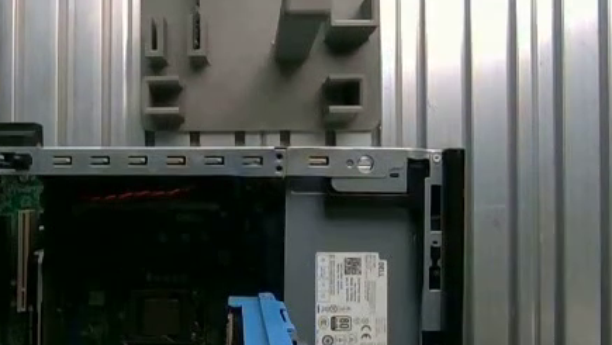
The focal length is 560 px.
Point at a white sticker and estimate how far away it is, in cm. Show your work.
Position in the image: (352, 279)
Opposite edges: (315, 317), (386, 317)
Apparent size = 386 - 315 = 71 px
Physical size ≈ 4.2 cm
Distance = focal length * physical size / apparent size = 560 * 4.2 / 71 = 33.1 cm
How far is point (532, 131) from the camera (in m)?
0.478
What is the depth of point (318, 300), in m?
0.331
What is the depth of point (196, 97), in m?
0.480
